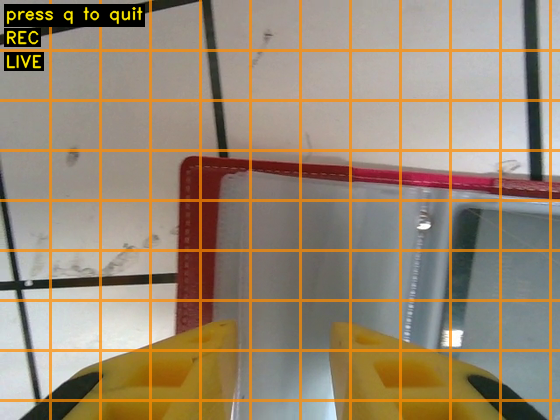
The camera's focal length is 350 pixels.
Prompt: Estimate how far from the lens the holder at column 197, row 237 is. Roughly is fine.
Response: 5 inches.

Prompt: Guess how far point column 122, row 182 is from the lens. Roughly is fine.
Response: 5 inches.

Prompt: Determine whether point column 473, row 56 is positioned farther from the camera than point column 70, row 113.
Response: No.

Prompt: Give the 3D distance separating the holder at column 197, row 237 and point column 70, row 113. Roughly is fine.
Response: 3 inches.

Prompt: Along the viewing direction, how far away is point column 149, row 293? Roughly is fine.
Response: 5 inches.

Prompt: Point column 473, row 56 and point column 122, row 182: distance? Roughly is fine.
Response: 5 inches.

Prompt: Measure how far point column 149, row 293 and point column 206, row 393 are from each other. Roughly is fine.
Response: 3 inches.

